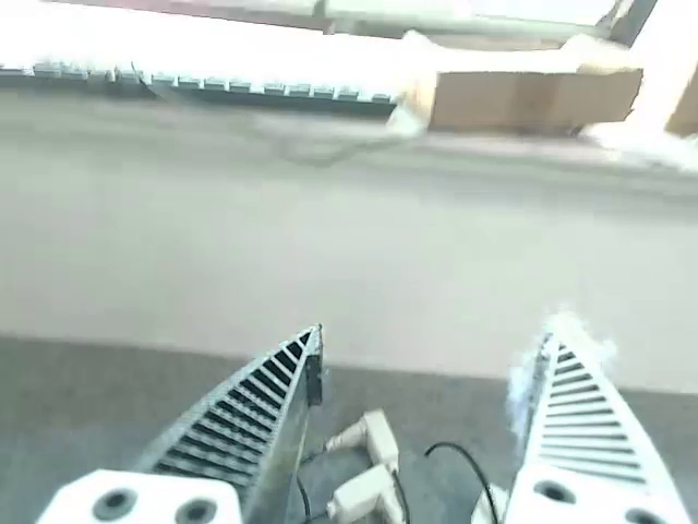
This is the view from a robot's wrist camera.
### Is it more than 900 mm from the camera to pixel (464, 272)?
no

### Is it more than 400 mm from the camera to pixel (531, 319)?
yes

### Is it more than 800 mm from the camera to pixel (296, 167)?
no

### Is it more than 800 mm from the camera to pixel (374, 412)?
no

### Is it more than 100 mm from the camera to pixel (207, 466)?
no

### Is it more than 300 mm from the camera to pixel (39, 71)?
yes

